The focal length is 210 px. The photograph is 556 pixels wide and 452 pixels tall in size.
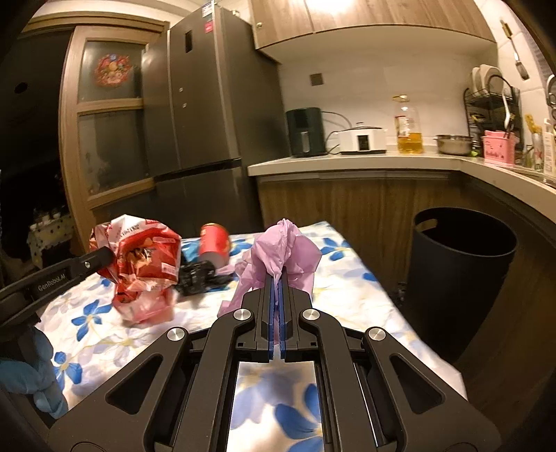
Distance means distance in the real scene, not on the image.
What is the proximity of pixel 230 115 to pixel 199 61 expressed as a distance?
363 mm

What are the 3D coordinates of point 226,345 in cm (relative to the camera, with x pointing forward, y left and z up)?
(6.5, 1.7, -4.4)

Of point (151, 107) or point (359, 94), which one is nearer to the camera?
point (151, 107)

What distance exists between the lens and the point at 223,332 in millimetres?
71

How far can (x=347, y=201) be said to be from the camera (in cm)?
87.6

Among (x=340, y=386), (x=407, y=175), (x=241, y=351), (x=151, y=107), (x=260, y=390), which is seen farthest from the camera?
(x=151, y=107)

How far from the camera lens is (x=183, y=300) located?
11.97 inches

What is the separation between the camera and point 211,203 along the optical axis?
3.408 ft

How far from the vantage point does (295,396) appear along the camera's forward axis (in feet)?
0.50

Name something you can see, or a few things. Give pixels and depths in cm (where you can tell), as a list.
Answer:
- air fryer (306, 132): 111.0 cm
- crumpled purple glove (288, 250): 13.0 cm
- dish rack (490, 104)
- wooden counter cabinets (348, 198): 87.0 cm
- red can (215, 243): 38.9 cm
- cooker (361, 139): 94.8 cm

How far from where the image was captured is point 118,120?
1002 millimetres

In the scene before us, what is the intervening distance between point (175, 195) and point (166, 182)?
111 millimetres

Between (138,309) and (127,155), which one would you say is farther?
(127,155)

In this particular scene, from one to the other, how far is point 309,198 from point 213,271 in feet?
2.23

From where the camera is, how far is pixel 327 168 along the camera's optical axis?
0.85 metres

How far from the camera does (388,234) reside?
32.97 inches

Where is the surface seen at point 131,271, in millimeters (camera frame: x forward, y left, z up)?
(155, 130, -45)

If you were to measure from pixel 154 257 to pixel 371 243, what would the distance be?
0.90 meters
